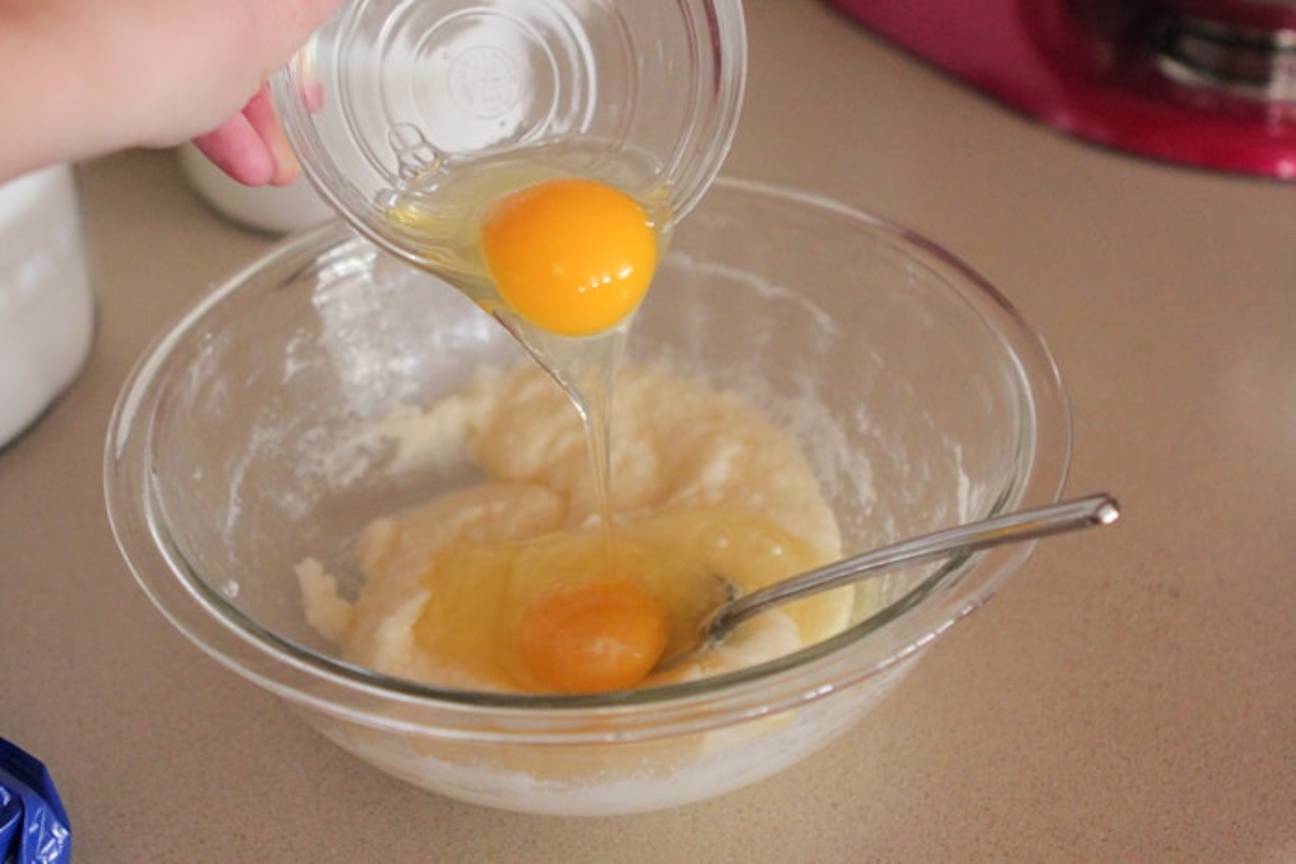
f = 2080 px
1. Find the distance between the glass bowl rim at <571, 709> and the camera.
a. 45.3 cm
b. 31.3 cm
a. 45.3 cm
2. Need depth of point <1106, 650> from the camera.
a. 27.9 cm
b. 55.5 cm
b. 55.5 cm
3. what depth is the raw egg yolk at <569, 254> at
a. 81.6 cm
b. 50.7 cm
b. 50.7 cm
4. what is the distance from camera to point <1187, 404> minus the distance to the metal spoon at <889, 561>
a. 8.5 cm
b. 15.3 cm
b. 15.3 cm
5. Depth of point <765, 228> from the viewer?
a. 61.4 cm
b. 37.3 cm
a. 61.4 cm
6. Camera-to-point <737, 517> range?
a. 15.0 cm
b. 112.3 cm
c. 29.3 cm
d. 57.4 cm
d. 57.4 cm
